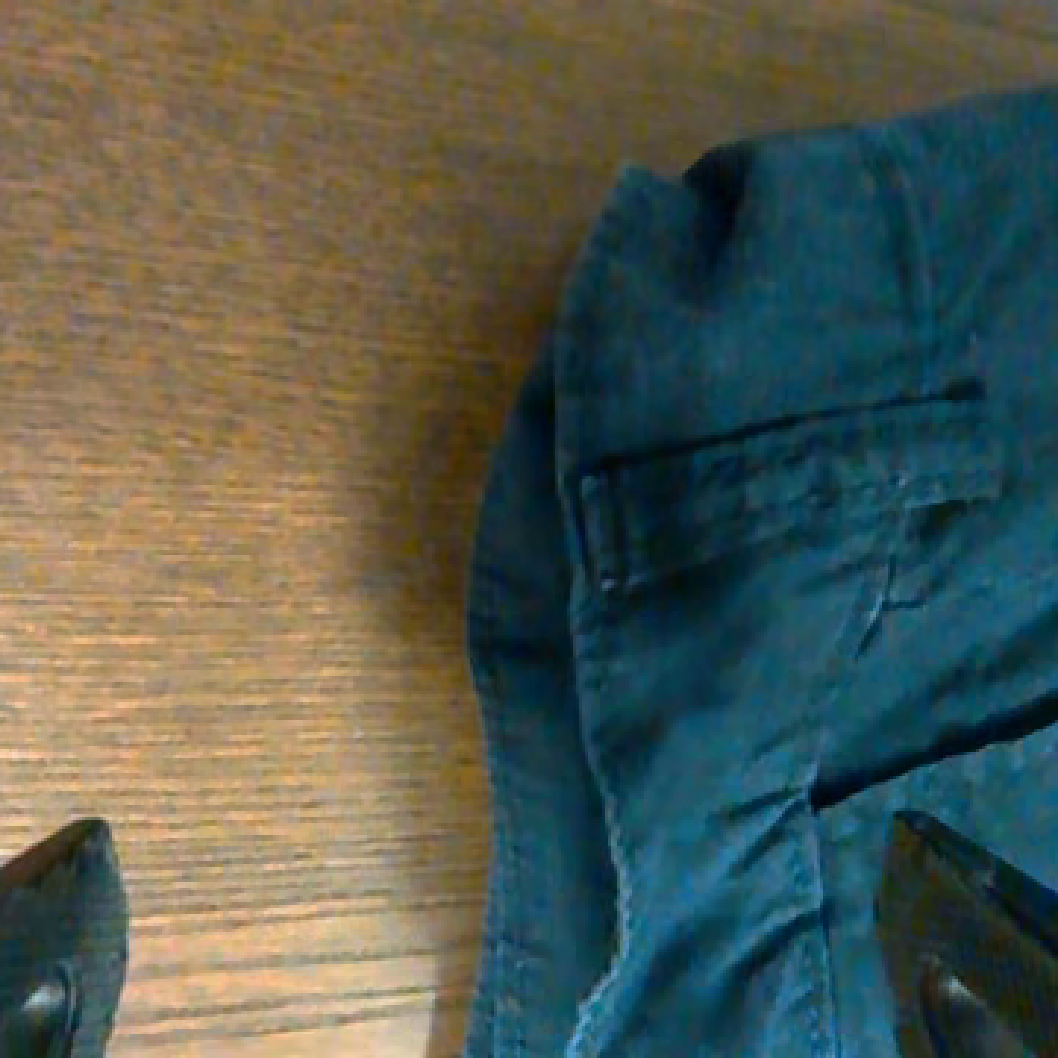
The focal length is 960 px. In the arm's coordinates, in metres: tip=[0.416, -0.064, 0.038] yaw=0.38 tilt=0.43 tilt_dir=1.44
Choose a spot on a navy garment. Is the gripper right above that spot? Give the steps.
Navy garment: at (965, 515)
Going straight down, the gripper lands at: (431, 727)
Offset right in the image ~ 0.089 m
Offset up in the image ~ 0.031 m
Image right, in the arm's axes = (cos(yaw), sin(yaw)) = (cos(0.38), sin(0.38)) = (0.929, 0.371)
Image up, in the arm's axes = (-sin(yaw), cos(yaw)) = (-0.371, 0.929)
Move = offset right * image right + offset up * image up = 0.089 * (0.929, 0.371) + 0.031 * (-0.371, 0.929) = (0.071, 0.062) m
Target = tip + move = (0.416, -0.064) + (0.071, 0.062) = (0.487, -0.002) m
Length of the move = sqrt(0.071**2 + 0.062**2) = 0.094 m
Lined up (within 0.02 m)? 0.094 >= 0.02, so no
